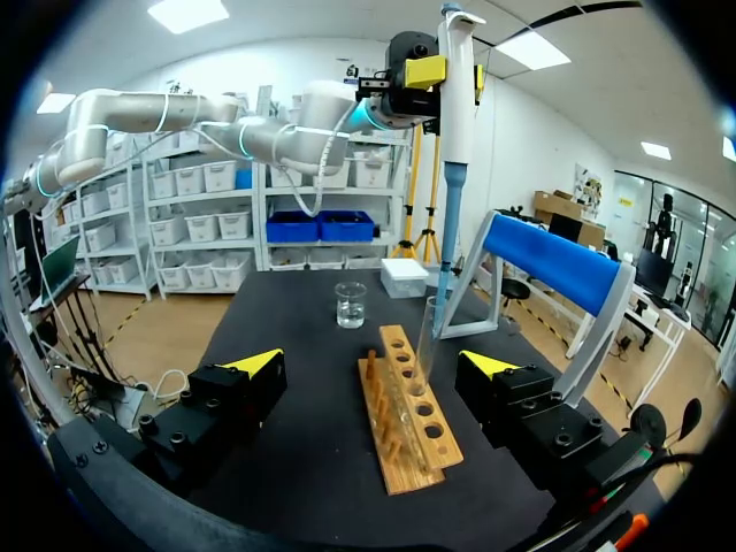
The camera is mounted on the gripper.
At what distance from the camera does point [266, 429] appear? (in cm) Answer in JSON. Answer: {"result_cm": 25.8}
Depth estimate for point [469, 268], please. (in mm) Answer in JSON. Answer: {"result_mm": 433}
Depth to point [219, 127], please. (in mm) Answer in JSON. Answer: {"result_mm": 419}
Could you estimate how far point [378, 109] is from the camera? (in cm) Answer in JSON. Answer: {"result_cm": 28.3}
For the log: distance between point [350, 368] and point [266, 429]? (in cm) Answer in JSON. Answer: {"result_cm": 18.3}
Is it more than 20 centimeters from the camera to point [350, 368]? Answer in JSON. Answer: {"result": true}
